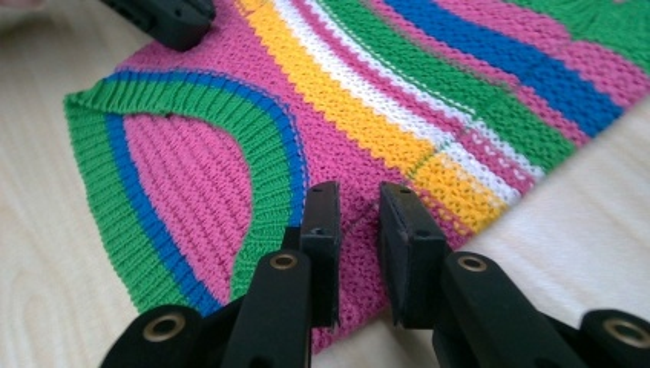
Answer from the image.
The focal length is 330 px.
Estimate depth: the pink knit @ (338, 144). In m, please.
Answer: I'd say 0.108 m.
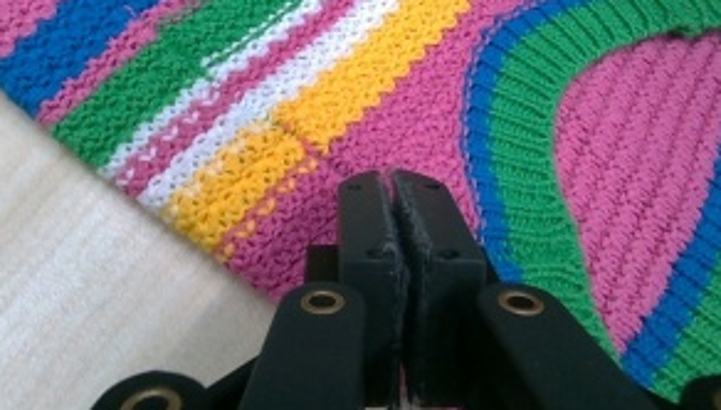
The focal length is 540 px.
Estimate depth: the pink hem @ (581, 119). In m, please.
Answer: I'd say 0.122 m.
